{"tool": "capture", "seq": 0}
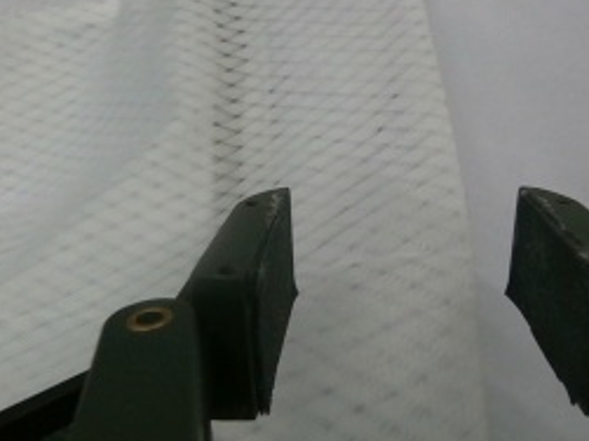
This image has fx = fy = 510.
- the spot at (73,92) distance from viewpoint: 22.9 centimetres
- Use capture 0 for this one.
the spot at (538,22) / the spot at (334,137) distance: 8.5 centimetres
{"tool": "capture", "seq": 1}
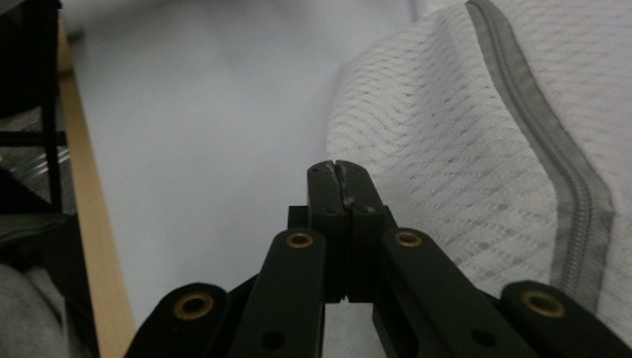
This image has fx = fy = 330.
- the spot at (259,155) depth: 18.4 centimetres
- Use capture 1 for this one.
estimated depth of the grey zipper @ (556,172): 11.0 centimetres
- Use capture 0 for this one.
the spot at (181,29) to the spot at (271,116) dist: 5.9 centimetres
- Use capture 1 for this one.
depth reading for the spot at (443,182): 12.8 centimetres
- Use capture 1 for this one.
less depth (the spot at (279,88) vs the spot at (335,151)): the spot at (335,151)
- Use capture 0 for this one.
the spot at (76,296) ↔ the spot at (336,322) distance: 9.0 centimetres
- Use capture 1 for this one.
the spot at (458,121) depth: 13.8 centimetres
